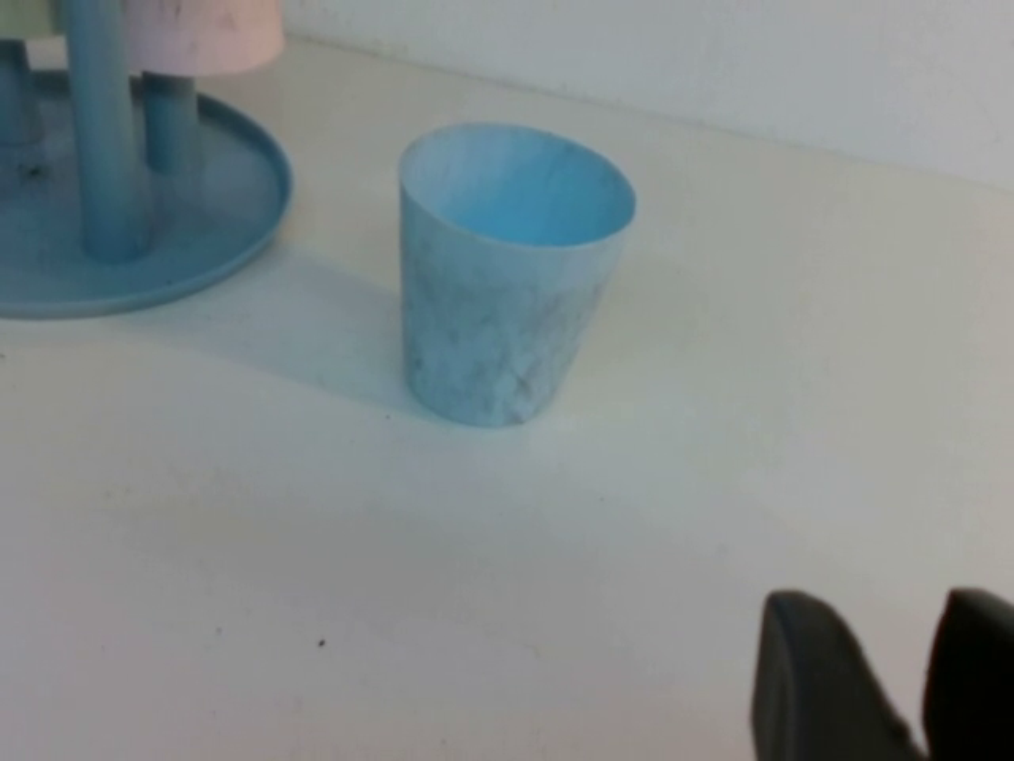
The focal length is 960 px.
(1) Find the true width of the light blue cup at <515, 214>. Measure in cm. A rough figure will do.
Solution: It measures about 7 centimetres.
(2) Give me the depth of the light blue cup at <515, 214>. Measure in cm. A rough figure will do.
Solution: About 36 centimetres.
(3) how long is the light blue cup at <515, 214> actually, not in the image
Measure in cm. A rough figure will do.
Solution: Looks like 11 centimetres.
